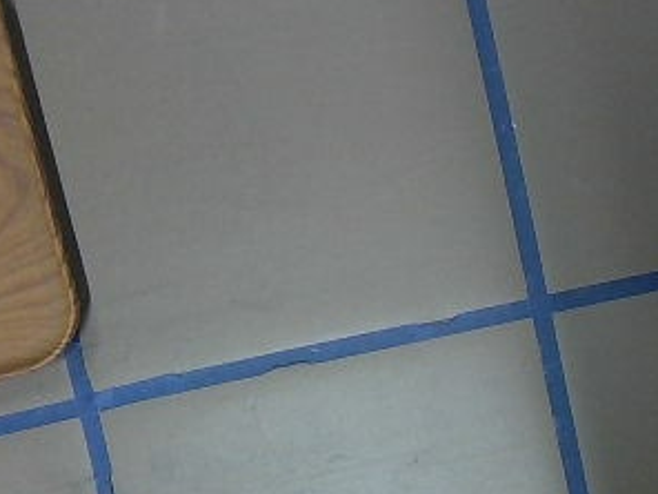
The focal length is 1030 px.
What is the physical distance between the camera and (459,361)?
20.55 inches

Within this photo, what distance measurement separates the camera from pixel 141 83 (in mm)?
557

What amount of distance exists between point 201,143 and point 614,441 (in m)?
0.26

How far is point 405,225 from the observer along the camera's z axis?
530mm

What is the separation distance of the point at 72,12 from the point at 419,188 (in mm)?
199

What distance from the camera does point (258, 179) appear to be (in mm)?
544

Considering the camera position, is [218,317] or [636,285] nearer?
[636,285]

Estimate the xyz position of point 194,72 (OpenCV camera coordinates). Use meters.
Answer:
(-0.067, -0.088, 0.552)

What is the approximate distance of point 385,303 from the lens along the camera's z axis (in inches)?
20.86

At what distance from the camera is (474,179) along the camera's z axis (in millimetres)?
525

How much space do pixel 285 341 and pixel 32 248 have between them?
13.8 centimetres

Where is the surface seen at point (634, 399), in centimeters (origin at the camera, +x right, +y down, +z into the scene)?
(15.4, 7.7, 50.5)

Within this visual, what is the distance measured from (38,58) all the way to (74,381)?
0.17 meters

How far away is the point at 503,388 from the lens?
1.697 feet

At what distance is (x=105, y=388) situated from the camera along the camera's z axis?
55.3 centimetres

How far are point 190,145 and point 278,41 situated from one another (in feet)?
0.23

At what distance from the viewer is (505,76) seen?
1.720ft

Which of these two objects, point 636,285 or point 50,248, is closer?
point 636,285

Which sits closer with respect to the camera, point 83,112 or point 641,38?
point 641,38

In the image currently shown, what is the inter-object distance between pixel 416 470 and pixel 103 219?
0.680ft

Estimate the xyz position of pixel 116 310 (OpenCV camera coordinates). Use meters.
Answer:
(-0.109, 0.034, 0.554)
